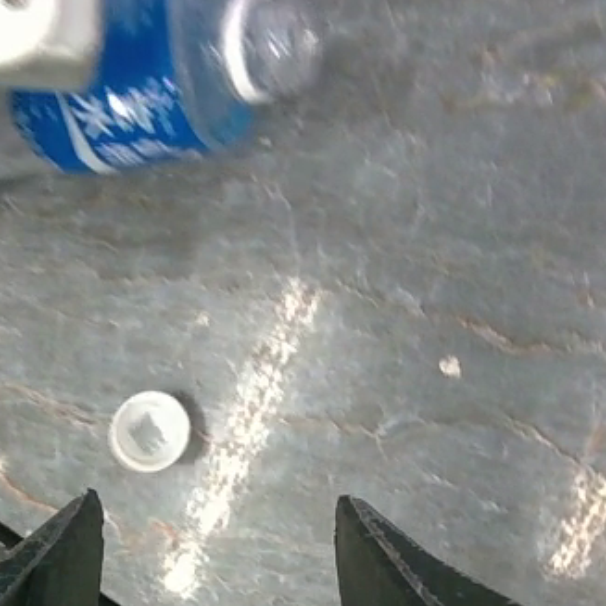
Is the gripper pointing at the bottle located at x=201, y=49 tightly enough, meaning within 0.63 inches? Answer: no
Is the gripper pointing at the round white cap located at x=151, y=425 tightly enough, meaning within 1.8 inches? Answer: no
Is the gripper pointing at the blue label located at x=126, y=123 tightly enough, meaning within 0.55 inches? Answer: no
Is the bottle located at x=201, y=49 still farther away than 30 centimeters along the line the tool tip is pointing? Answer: no
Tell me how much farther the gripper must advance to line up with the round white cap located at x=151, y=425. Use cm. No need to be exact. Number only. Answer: 11
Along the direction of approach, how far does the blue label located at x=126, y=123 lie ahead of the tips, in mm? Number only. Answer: 138
